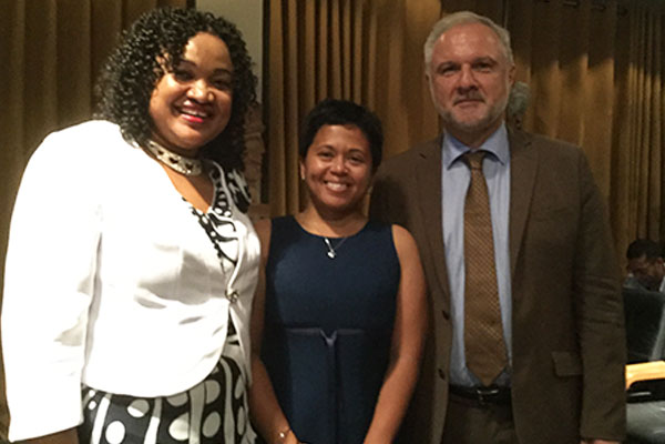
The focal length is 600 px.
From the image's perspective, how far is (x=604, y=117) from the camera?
4609 millimetres

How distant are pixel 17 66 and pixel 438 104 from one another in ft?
6.35

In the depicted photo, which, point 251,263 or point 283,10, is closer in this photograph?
point 251,263

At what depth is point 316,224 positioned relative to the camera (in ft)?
5.17

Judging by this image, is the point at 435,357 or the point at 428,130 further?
the point at 428,130

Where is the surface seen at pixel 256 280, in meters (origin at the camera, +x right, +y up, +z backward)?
(-0.17, -0.13, -1.33)

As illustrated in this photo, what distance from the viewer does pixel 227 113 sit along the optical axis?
127 centimetres

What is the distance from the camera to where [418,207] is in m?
1.62

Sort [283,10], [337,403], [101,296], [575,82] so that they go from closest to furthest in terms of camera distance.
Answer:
1. [101,296]
2. [337,403]
3. [283,10]
4. [575,82]

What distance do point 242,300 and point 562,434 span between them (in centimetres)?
94

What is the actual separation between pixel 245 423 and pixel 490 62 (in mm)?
1125

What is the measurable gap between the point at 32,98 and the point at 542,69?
339 centimetres

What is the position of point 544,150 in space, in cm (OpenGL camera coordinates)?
(57, 19, -162)

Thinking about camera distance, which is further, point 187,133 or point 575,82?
point 575,82

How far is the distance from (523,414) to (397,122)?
2.54m

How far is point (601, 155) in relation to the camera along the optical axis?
461 centimetres

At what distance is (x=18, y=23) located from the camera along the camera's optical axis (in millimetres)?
2590

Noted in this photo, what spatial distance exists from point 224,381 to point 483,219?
31.1 inches

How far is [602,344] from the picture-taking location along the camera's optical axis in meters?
1.56

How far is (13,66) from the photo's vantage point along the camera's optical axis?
2.60m

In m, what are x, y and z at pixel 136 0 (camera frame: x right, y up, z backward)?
(-0.94, 1.06, -2.87)

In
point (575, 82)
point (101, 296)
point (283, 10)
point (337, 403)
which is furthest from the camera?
point (575, 82)

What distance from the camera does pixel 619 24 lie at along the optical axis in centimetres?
479
